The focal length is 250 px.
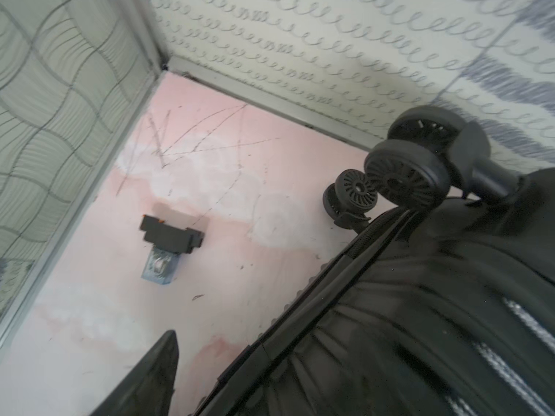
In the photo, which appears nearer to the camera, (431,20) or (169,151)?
(431,20)

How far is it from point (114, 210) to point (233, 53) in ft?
0.82

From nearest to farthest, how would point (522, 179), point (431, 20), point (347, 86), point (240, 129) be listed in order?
point (522, 179)
point (431, 20)
point (347, 86)
point (240, 129)

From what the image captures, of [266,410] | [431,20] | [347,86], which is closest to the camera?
[266,410]

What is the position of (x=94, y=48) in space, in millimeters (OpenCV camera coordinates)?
(-228, -185, 291)

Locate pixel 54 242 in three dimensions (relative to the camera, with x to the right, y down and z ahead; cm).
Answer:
(-28.9, 4.1, 30.4)

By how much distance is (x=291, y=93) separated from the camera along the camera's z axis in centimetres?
35.5

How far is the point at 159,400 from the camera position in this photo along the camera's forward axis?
0.256 ft

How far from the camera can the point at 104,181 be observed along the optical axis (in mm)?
311

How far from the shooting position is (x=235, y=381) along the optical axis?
5.61 inches

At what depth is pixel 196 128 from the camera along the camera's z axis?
33.8 centimetres

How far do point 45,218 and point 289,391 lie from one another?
0.37m

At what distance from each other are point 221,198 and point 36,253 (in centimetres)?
25.4

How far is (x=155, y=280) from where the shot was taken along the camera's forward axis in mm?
275

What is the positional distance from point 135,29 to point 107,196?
22.1 cm

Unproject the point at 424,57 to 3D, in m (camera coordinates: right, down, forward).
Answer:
(0.144, -0.139, 0.248)

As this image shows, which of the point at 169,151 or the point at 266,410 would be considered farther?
the point at 169,151

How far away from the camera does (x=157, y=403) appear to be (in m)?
0.08

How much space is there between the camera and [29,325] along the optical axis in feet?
0.88

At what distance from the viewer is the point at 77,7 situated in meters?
0.26

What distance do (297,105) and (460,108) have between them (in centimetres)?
19.4

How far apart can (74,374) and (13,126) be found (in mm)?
257

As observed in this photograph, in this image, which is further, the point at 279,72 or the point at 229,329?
the point at 279,72
